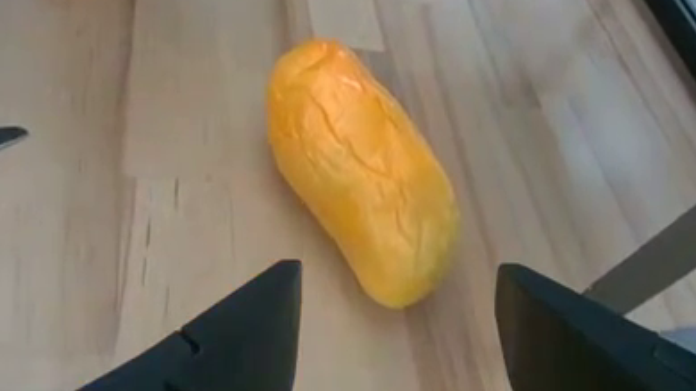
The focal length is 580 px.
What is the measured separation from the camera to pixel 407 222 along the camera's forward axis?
21.5cm

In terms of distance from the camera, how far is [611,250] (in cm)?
29.8

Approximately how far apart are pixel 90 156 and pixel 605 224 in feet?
0.839

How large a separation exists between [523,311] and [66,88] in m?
0.228

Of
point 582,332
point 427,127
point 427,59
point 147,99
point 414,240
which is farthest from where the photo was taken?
point 427,59

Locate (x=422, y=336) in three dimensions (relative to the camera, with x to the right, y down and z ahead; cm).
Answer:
(3.0, 5.8, 23.9)

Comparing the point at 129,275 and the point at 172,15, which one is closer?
the point at 129,275

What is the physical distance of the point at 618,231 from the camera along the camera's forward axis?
309 millimetres

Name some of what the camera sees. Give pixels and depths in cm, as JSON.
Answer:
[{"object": "oblong yellow-orange fruit", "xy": [361, 166], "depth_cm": 21.7}]

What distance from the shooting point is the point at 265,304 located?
0.085m

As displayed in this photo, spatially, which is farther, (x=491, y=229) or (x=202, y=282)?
(x=491, y=229)

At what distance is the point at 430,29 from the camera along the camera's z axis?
35.6 centimetres

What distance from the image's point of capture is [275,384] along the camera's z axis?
0.085 metres

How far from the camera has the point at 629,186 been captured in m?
0.332

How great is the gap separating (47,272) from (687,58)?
44.5 cm

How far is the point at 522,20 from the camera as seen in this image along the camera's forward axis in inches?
15.45

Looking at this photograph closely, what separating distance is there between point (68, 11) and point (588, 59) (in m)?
0.319

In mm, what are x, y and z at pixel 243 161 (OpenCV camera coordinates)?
(-46, -15, 259)
